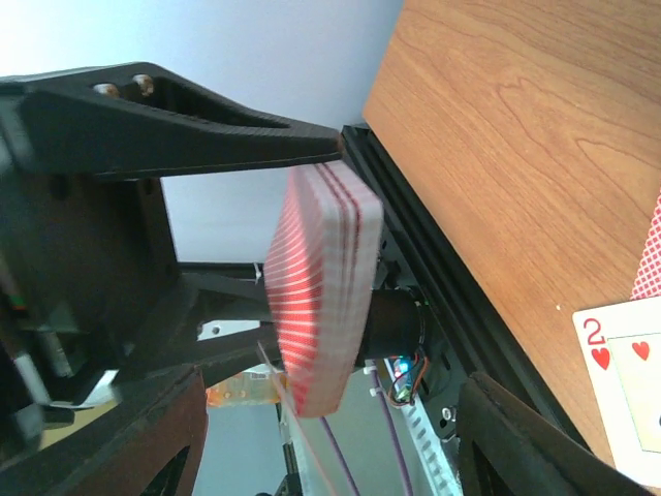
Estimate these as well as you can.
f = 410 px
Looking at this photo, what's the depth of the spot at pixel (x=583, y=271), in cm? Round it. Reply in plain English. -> The spot at pixel (x=583, y=271) lies at roughly 24 centimetres from the camera.
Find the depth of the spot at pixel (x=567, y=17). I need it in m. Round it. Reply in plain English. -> The spot at pixel (x=567, y=17) appears at a camera distance of 0.25 metres.
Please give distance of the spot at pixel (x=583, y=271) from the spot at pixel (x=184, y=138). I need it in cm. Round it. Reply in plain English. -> The straight-line distance between the spot at pixel (x=583, y=271) and the spot at pixel (x=184, y=138) is 23 centimetres.
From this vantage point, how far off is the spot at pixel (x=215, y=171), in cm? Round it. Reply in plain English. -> The camera is separated from the spot at pixel (x=215, y=171) by 11 centimetres.
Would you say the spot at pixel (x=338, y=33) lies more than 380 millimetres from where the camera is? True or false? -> true
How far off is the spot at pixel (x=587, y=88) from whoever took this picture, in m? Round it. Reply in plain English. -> The spot at pixel (x=587, y=88) lies at roughly 0.24 metres from the camera.
